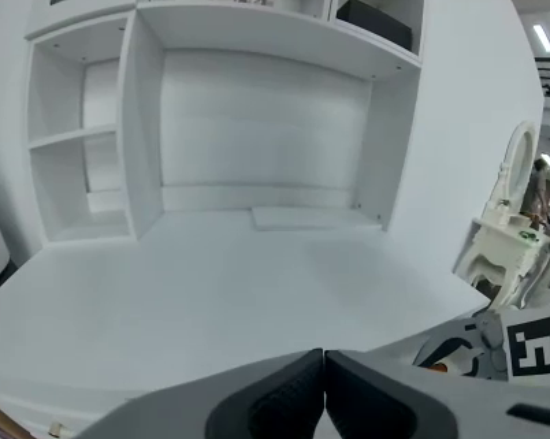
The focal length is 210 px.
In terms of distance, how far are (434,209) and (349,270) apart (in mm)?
857

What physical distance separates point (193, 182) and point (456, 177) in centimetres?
121.4

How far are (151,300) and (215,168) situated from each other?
482 mm

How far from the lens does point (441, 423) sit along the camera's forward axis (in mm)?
28

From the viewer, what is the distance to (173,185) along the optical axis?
66.1 centimetres

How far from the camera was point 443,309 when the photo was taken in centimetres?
24.8

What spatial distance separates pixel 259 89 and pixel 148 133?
1.120 ft

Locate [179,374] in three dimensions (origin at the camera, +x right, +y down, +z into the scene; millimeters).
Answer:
(-103, 149, 170)

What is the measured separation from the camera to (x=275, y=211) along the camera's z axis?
0.670 m

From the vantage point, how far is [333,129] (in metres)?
0.691

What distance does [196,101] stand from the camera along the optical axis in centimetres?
59.8

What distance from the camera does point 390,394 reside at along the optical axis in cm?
4.8

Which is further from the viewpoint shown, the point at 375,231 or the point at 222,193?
the point at 222,193

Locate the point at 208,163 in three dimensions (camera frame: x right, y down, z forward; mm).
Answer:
(-212, -179, 665)

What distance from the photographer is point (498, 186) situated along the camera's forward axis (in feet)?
3.063

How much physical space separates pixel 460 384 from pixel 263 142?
2.334 ft

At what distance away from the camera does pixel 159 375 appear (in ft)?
0.544

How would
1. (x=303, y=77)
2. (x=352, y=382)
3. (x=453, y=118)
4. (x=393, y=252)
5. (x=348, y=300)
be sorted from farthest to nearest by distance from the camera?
(x=453, y=118) → (x=303, y=77) → (x=393, y=252) → (x=348, y=300) → (x=352, y=382)

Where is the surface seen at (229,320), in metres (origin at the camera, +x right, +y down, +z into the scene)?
(-0.063, 0.127, 0.248)

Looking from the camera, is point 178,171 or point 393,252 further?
point 178,171

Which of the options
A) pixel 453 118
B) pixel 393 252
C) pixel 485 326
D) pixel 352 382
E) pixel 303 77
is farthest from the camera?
pixel 453 118

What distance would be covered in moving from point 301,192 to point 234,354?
0.603m

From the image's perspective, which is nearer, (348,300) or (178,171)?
(348,300)
